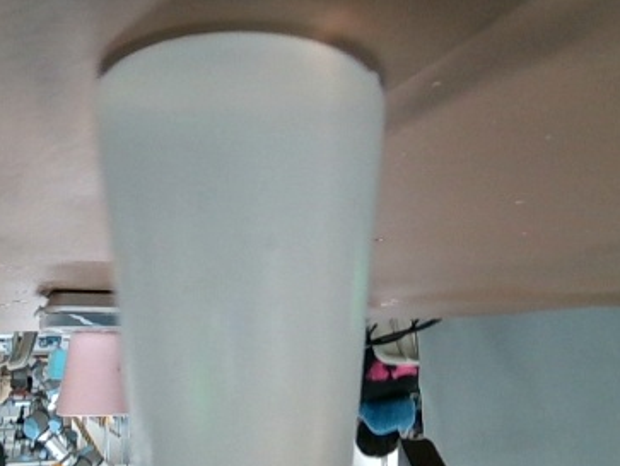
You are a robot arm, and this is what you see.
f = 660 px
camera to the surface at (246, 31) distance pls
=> The camera is 5.2 inches from the surface at (246, 31).
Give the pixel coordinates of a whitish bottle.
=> (236, 309)
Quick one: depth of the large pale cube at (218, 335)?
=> I can't find the large pale cube in this picture.
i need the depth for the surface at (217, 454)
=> Somewhere near 5.6 inches.
